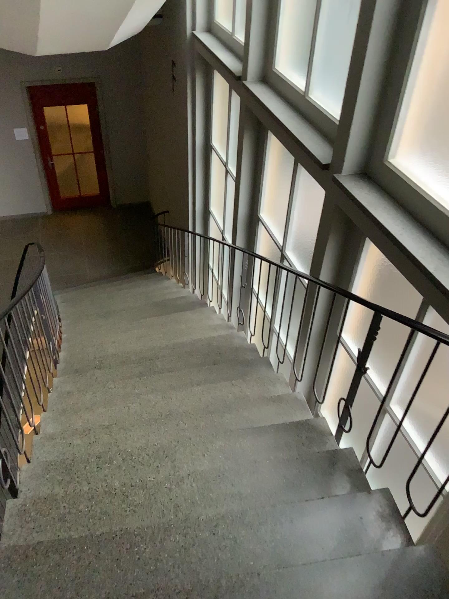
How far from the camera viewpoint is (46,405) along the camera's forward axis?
3297mm

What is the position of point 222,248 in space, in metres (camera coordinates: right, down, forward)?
(-0.01, -0.44, 4.85)

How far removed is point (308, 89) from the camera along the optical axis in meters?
3.37

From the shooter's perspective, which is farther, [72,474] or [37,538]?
[72,474]

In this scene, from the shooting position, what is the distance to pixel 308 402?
3.09 metres

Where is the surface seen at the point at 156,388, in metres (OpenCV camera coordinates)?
(-0.46, 0.66, 3.42)

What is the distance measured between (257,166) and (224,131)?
0.66 metres

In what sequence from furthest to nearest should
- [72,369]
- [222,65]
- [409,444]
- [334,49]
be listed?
[222,65]
[72,369]
[334,49]
[409,444]

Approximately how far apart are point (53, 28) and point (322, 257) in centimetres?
343

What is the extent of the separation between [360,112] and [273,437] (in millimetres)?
1772

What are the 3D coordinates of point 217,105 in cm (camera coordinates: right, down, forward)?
(-6, -185, 491)

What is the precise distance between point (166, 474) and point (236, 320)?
2369 millimetres

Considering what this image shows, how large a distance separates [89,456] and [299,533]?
46.7 inches

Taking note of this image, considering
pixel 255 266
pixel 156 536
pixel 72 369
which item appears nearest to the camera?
pixel 156 536

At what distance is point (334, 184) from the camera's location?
2816mm

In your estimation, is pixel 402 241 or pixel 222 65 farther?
pixel 222 65

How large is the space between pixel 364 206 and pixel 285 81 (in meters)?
1.60

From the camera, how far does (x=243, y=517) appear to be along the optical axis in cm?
200

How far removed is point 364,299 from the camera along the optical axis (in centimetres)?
307

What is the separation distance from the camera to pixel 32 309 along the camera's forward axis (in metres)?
2.94

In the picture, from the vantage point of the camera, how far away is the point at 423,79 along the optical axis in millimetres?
2311

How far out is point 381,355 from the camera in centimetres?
287
